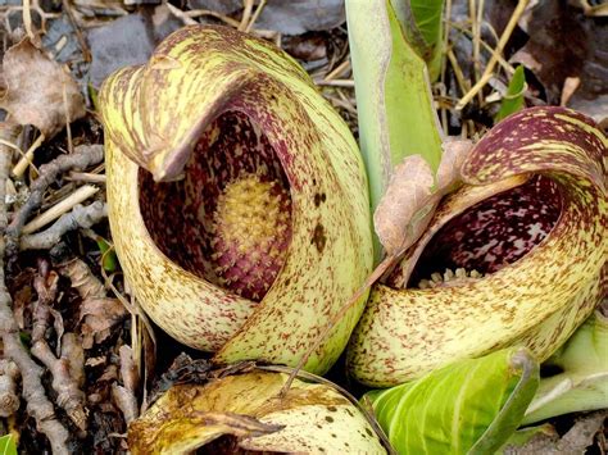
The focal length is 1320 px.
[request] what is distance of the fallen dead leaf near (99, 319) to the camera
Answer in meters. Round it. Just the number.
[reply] 0.45
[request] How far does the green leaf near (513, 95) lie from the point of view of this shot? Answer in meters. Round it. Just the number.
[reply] 0.47
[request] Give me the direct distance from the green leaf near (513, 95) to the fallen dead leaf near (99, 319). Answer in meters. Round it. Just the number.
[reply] 0.17
